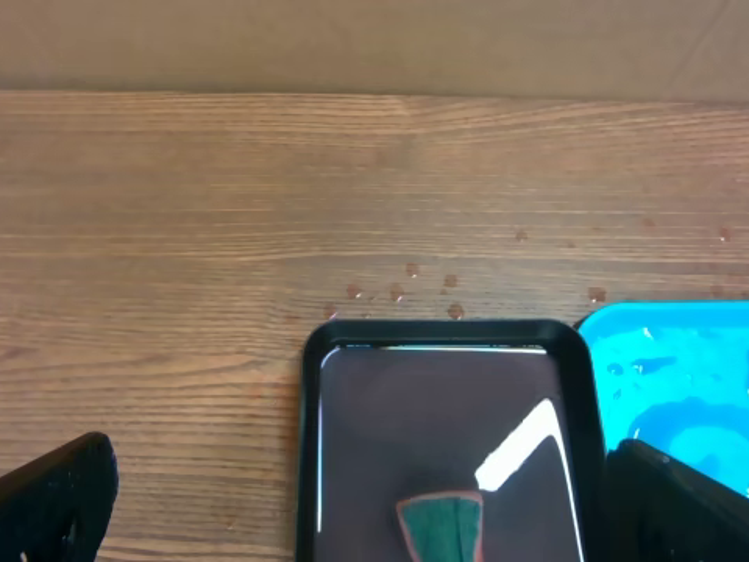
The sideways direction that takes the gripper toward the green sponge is right.
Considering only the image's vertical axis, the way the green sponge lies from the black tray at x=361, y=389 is down.
